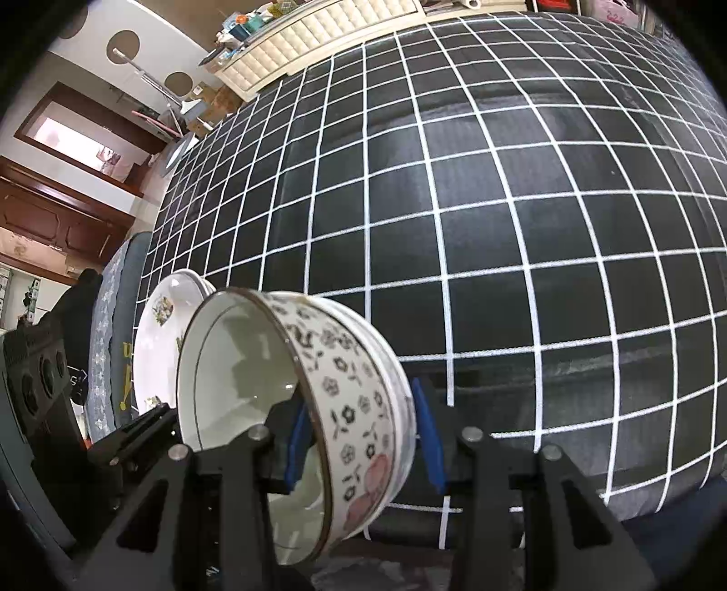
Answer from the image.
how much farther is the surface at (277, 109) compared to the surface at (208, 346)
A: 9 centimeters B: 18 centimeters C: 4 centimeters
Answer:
B
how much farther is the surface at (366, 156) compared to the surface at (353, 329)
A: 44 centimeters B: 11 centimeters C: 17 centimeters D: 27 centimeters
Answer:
B
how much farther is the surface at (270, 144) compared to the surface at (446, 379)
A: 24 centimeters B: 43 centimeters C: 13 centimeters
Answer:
C
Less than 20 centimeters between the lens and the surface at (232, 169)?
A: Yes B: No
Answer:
B
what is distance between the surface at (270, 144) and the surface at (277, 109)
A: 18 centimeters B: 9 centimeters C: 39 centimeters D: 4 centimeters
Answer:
B
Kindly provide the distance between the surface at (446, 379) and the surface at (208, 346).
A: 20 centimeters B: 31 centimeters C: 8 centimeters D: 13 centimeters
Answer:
D
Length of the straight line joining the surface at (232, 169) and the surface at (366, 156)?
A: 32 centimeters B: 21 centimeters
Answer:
B
